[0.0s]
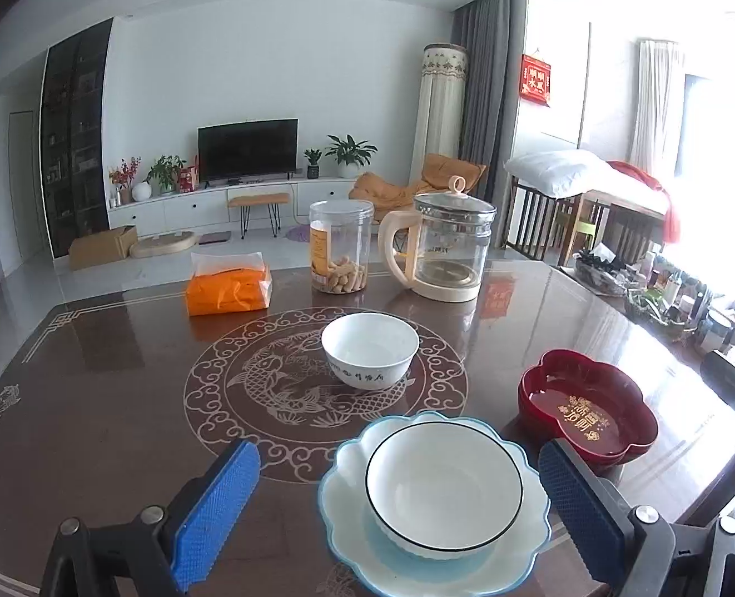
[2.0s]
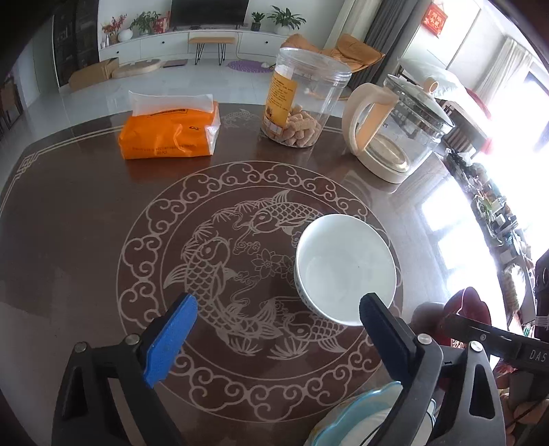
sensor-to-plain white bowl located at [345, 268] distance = 0.22 m
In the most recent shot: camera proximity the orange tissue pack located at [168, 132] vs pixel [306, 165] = the orange tissue pack located at [168, 132]
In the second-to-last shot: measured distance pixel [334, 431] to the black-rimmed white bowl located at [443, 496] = 0.14 m
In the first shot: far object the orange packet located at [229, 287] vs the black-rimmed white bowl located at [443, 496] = the orange packet
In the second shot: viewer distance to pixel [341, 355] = 0.19 m
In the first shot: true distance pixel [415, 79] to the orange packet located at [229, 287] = 2.92 m
